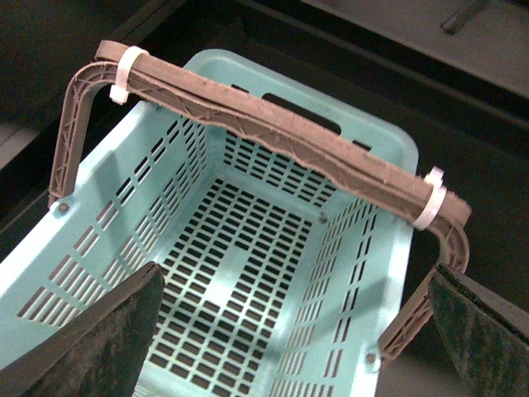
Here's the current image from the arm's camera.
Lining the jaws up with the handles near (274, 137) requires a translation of 0.1 inches to the left and 0.0 inches up.
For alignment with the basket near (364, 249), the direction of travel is right.
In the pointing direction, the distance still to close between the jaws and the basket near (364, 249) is 7.8 inches.
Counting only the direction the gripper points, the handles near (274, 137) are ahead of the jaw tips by 5.0 inches.
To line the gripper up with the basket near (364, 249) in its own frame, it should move 3.8 inches to the right and 5.8 inches down.
